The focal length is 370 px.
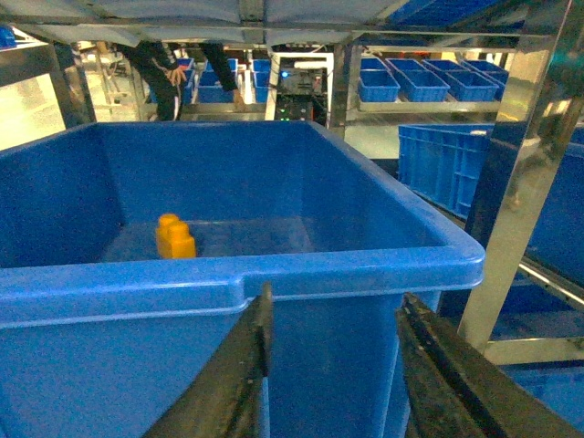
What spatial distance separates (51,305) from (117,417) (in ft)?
0.253

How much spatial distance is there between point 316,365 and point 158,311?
0.083m

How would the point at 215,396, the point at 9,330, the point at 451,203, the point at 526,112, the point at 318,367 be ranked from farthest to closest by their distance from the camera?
the point at 451,203
the point at 526,112
the point at 318,367
the point at 9,330
the point at 215,396

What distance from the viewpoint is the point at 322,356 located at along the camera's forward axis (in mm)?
184

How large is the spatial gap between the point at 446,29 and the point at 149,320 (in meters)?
0.746

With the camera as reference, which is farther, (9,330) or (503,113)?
(503,113)

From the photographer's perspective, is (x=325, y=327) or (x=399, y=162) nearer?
(x=325, y=327)

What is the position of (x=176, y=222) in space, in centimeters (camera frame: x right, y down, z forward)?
(-16.8, -0.9, 48.9)

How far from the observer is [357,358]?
0.188 m

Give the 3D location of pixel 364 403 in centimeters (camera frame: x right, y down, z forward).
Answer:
(3.4, 9.7, 20.7)

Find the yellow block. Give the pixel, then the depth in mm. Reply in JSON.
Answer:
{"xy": [174, 236], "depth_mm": 480}

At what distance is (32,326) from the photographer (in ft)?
0.469

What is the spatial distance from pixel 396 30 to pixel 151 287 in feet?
2.277

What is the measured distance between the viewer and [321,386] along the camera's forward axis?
0.195m

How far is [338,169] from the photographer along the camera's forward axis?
0.392 metres

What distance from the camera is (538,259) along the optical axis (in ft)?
1.795

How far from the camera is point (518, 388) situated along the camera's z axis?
0.222 ft

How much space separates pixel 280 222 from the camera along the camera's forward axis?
634 millimetres
